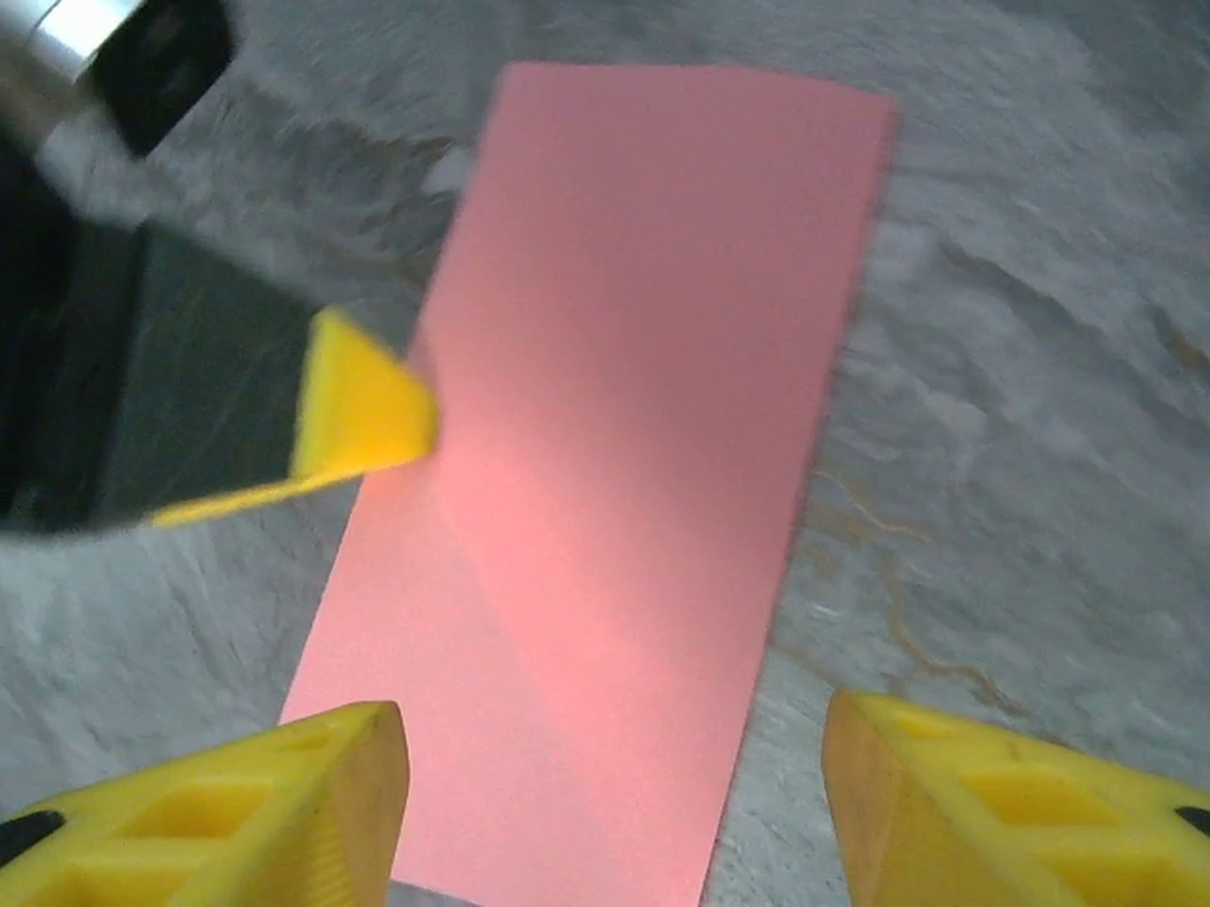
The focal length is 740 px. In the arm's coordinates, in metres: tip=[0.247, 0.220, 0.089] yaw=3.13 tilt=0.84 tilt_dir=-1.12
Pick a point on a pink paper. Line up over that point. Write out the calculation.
Pink paper: pixel (556, 590)
Spot straight below the gripper: (770, 704)
Gap right in the image ≈ -0.044 m
Gap up in the image ≈ 0.026 m
Image right, in the arm's axes = (cos(yaw), sin(yaw)) = (cos(3.13), sin(3.13)) = (-1.000, 0.012)
Image up, in the arm's axes = (-sin(yaw), cos(yaw)) = (-0.012, -1.000)
Move = gap right × image right + gap up × image up = -0.044 × (-1.000, 0.012) + 0.026 × (-0.012, -1.000) = (0.044, -0.027) m
Target = tip + move = (0.247, 0.220) + (0.044, -0.027) = (0.291, 0.193) m
Length of the move = √(0.044² + (-0.027)²) = 0.052 m
Lined up before moving (within 0.02 m)? 0.052 ≥ 0.02, so no
